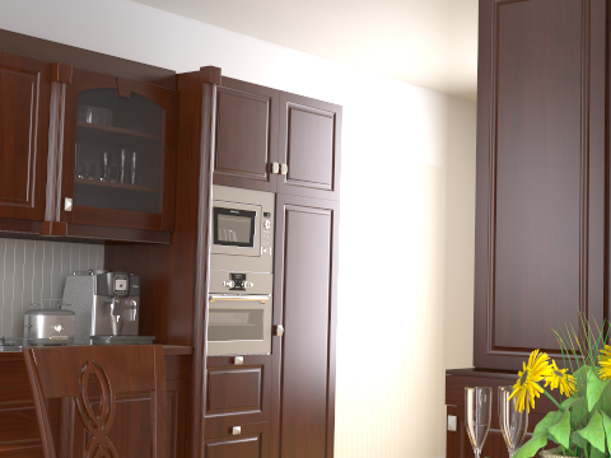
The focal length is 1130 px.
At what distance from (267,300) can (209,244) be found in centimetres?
55

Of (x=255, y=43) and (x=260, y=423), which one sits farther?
(x=255, y=43)

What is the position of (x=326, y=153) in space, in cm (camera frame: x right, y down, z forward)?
(11, -38, 567)

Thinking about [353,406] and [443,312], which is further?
[443,312]

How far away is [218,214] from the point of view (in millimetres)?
5059

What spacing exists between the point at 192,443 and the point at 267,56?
2.35 metres

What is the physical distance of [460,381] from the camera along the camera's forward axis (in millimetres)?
3905

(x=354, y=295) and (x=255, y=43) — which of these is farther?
(x=354, y=295)

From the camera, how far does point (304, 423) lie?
5.50 metres

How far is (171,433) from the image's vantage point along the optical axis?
4.80m

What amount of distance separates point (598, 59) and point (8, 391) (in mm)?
2424

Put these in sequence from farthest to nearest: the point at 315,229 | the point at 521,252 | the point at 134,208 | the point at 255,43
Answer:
the point at 255,43
the point at 315,229
the point at 134,208
the point at 521,252

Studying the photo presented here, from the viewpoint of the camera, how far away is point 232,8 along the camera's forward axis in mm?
5516

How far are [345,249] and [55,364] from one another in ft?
15.7

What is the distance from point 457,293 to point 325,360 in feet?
7.63

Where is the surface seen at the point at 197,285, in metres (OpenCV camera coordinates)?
(-0.46, 0.24, 4.86)

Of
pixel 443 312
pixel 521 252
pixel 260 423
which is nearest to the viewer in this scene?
pixel 521 252

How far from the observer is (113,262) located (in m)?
5.23

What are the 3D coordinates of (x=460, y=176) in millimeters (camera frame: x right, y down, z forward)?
(1076, -368, 7797)

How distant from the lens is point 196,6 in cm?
551

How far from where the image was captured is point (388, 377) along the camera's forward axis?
7.07 meters

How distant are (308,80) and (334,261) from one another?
4.26 feet

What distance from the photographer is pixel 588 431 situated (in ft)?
4.65
